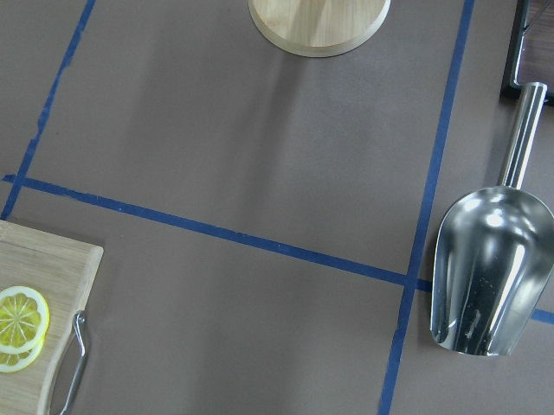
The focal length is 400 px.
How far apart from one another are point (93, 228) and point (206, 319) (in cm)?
14.3

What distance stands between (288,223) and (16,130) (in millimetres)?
301

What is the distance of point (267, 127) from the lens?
40.2cm

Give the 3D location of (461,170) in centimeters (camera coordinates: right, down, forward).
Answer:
(17.5, -3.4, 38.2)

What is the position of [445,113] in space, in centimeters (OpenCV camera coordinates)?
(16.5, -9.1, 39.4)

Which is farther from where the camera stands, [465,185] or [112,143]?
[112,143]

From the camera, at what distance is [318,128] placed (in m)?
0.40

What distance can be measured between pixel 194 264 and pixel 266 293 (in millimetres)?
74

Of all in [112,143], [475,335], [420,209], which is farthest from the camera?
[112,143]

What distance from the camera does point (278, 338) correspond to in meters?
0.36

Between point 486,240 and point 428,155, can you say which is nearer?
point 486,240

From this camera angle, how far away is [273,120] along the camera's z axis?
403 millimetres

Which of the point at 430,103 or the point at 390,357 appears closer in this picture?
the point at 390,357

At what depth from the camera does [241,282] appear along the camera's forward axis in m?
0.37

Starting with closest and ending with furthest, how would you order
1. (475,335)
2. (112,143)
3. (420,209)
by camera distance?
(475,335)
(420,209)
(112,143)

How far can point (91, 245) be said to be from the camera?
0.38 meters

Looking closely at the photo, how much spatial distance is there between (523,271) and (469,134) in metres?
0.14

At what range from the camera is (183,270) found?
37.9 centimetres

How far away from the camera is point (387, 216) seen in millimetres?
378

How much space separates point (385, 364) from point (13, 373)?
12.99 inches

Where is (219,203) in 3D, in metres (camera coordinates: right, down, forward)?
(-0.057, -0.003, 0.389)

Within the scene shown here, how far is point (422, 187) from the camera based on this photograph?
38.1 cm

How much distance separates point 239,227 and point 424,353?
201 mm
